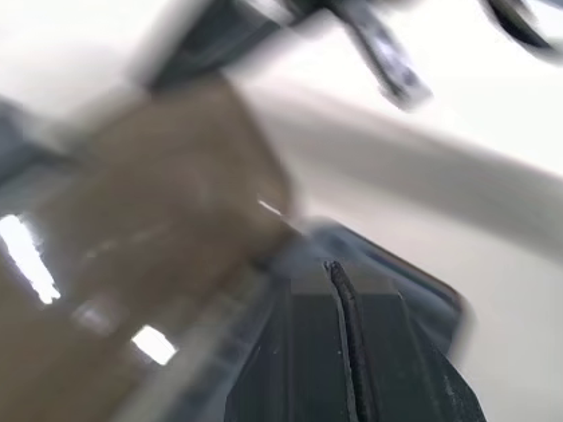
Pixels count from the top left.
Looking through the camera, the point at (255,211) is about 262mm away.
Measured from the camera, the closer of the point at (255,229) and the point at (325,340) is the point at (325,340).
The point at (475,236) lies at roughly 289mm from the camera.
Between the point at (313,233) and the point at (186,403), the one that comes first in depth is the point at (186,403).
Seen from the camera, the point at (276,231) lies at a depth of 257mm.
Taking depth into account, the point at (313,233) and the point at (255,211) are 30mm apart.
